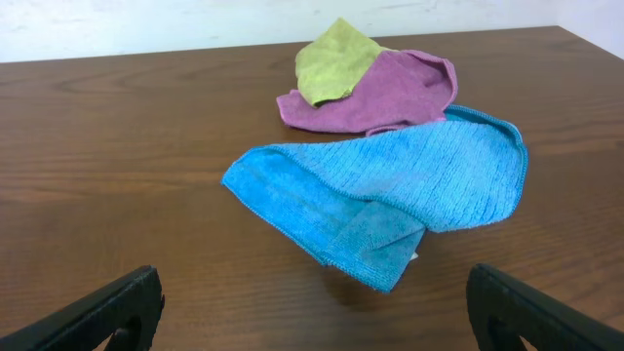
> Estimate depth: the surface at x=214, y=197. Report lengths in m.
0.309m
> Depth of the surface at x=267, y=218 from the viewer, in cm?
28.4cm
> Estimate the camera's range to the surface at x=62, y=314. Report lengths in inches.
2.7in
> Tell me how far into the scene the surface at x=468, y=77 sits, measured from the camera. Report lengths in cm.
46.4cm
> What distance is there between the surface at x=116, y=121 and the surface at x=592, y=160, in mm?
557mm
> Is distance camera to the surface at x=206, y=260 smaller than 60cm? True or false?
true
